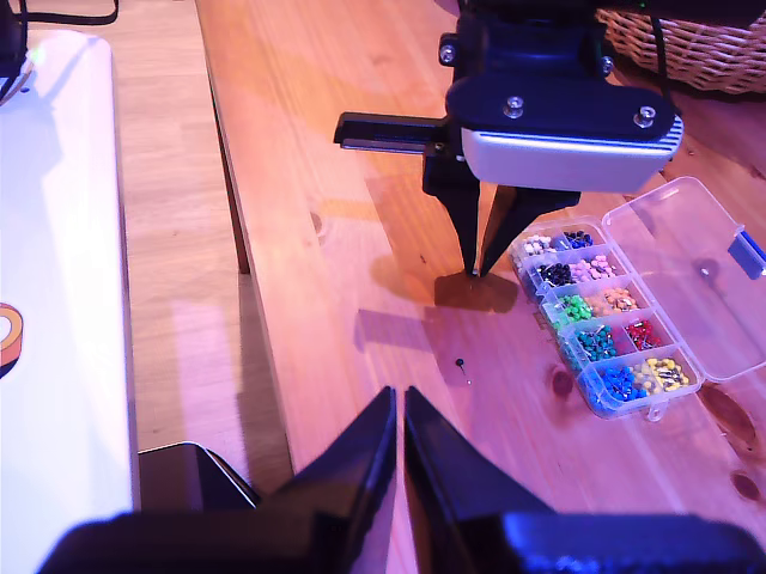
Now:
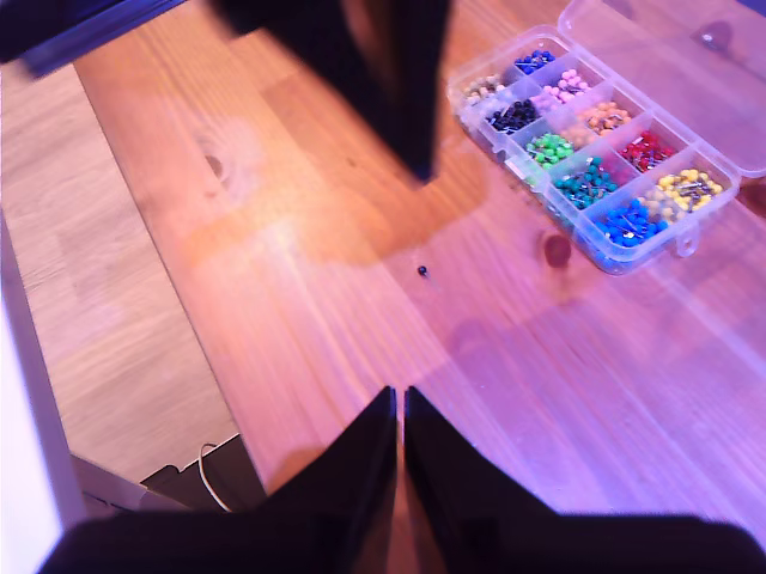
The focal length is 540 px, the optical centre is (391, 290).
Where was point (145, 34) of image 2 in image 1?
[282, 96]
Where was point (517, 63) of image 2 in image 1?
[566, 236]
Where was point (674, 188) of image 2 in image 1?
[656, 369]
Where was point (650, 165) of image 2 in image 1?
[643, 346]
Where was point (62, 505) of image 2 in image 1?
[129, 448]
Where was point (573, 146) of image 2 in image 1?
[592, 312]
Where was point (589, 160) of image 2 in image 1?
[601, 326]
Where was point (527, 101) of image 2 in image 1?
[566, 265]
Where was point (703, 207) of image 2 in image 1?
[673, 390]
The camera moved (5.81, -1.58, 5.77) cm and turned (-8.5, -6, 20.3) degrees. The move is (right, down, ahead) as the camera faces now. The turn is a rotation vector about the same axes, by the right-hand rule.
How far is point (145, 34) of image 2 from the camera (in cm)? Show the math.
Match in image 1: (282, 96)
Lens distortion: small
With the camera's turn undone = (282, 96) rotated by (8.5, 6, -20.3) degrees = (257, 50)
Disparity in x = 257 - 145 = 112 px
Pixels from centre = 257 - 391 = -134 px
Depth = (focal length * move right - pixels from centre * move ahead) / disparity = (540 * 5.81 - (-134) * 5.77) / 112 = (3137.4 - (-773.18)) / 112 = 3910.58 / 112 = 34.9 cm
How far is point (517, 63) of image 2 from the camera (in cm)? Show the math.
Match in image 1: (566, 236)
Lens distortion: small
With the camera's turn undone = (566, 236) rotated by (8.5, 6, -20.3) degrees = (590, 78)
Disparity in x = 590 - 517 = 73 px
Pixels from centre = 590 - 391 = 199 px
Depth = (focal length * move right - pixels from centre * move ahead) / disparity = (540 * 5.81 - 199 * 5.77) / 73 = (3137.4 - 1148.23) / 73 = 1989.17 / 73 = 27.2 cm
